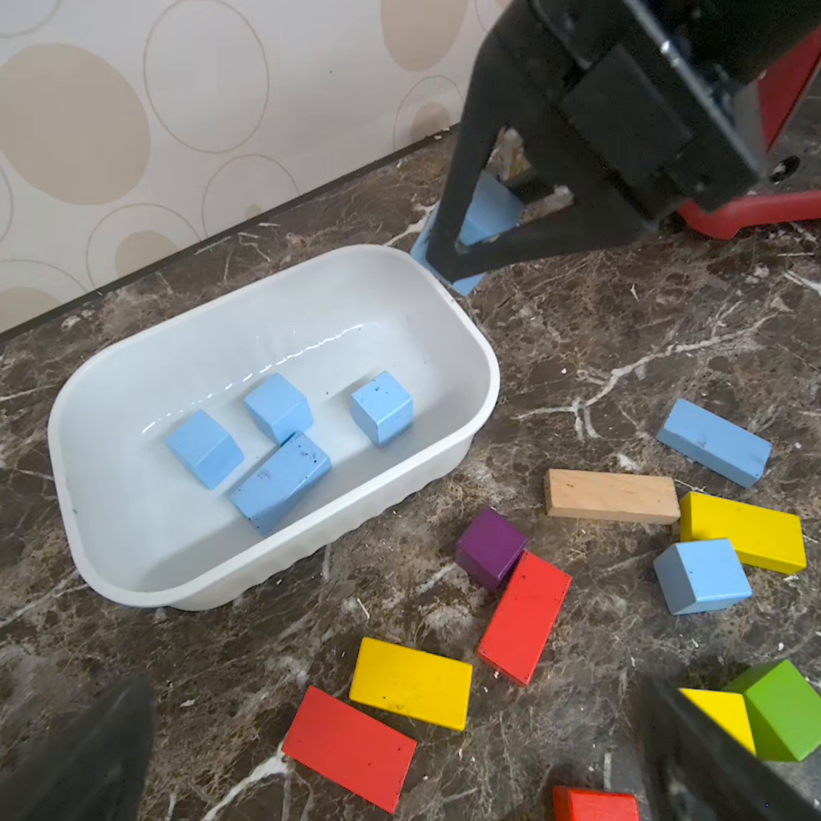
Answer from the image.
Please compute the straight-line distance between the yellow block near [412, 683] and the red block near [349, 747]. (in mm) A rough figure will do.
About 41 mm.
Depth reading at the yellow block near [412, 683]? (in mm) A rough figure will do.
About 246 mm.
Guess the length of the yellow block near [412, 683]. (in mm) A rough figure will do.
About 59 mm.
